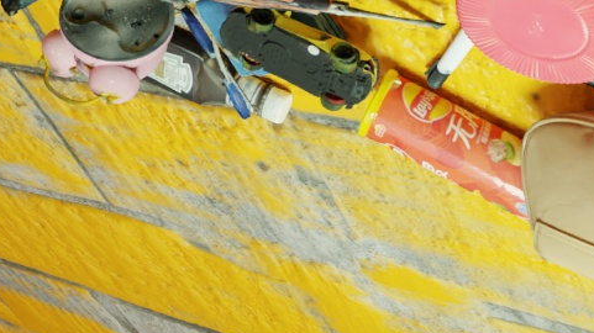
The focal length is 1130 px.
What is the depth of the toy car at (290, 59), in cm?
105.5
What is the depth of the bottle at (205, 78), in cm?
123.5
